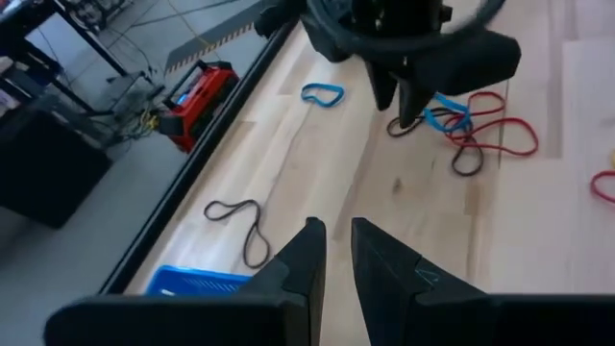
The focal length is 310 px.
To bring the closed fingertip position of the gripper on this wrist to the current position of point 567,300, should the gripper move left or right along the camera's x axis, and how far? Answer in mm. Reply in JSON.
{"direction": "right", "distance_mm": 19}

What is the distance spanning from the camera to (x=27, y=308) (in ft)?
5.825

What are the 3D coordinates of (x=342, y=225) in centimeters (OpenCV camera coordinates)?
(3.1, 4.7, 30.0)

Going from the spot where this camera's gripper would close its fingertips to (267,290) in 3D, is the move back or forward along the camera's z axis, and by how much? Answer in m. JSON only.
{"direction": "back", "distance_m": 0.050}

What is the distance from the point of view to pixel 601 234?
21.4 cm

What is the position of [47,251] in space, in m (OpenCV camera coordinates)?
(-1.734, 0.497, 2.034)

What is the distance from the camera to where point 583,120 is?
26.6 centimetres

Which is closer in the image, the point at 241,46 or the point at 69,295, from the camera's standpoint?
the point at 69,295

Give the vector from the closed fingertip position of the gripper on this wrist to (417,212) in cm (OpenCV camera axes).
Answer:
(8.5, 1.4, 16.7)

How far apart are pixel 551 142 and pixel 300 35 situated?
43.5cm

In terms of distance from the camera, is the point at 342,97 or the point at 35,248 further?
the point at 35,248

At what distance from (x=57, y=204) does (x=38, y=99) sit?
725mm

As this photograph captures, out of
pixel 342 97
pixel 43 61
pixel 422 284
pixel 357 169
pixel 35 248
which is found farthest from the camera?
pixel 43 61

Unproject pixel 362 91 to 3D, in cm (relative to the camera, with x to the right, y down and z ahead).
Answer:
(6.8, -10.9, 40.2)

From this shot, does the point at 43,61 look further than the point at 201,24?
No

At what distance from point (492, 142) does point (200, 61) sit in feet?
5.743

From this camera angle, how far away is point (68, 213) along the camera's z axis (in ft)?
7.105

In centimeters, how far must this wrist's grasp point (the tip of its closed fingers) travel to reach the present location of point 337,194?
21.4

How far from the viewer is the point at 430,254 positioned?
0.252 meters

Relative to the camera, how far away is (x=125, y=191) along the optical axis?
6.859 feet

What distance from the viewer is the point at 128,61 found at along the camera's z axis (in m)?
3.342

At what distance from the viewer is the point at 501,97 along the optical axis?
31.2 centimetres

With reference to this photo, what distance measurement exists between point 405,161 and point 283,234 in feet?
0.471

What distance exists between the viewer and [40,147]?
2.006 metres

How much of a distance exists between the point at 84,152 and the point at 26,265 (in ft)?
2.694

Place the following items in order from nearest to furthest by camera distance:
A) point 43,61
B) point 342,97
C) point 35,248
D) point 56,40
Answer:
1. point 342,97
2. point 35,248
3. point 43,61
4. point 56,40

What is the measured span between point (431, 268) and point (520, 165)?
0.823ft
